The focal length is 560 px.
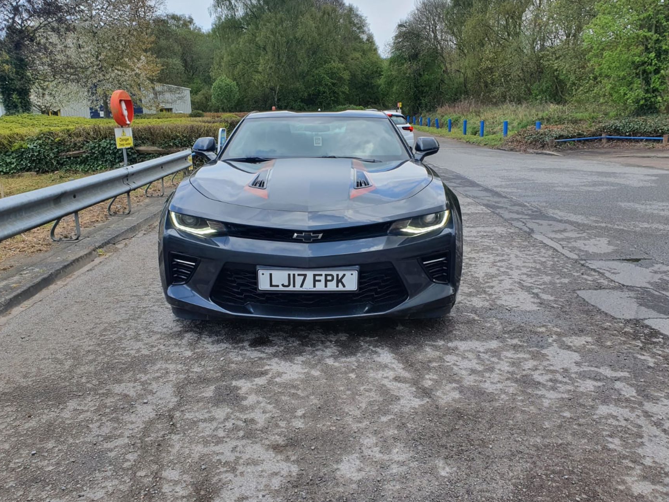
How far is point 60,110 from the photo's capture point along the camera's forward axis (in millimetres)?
36086

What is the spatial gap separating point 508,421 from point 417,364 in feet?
2.33

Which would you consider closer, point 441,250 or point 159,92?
point 441,250

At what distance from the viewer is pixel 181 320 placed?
12.9 ft

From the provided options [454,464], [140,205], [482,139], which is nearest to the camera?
[454,464]

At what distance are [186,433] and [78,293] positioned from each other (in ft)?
8.73

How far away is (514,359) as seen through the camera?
10.7 feet

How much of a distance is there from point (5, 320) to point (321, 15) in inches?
2561

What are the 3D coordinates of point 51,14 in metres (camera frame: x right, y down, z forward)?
(-15.74, -13.14, 30.85)

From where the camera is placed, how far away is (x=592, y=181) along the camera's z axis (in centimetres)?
1175

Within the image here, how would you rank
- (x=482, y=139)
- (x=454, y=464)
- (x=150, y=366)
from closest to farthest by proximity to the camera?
(x=454, y=464)
(x=150, y=366)
(x=482, y=139)

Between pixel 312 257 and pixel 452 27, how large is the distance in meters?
50.1

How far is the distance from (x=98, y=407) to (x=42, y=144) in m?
13.8

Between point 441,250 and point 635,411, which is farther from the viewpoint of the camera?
point 441,250

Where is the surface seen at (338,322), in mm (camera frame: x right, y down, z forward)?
(27, 494, 3853)

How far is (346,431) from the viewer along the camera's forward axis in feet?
8.21

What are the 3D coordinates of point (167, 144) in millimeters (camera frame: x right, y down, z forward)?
(-4483, -2844, 14912)

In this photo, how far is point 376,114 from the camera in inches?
211

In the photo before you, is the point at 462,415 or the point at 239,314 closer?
the point at 462,415

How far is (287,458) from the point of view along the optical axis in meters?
2.30

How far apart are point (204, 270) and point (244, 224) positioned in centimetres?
38

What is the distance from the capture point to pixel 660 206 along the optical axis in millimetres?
8537

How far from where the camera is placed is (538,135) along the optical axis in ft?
71.2
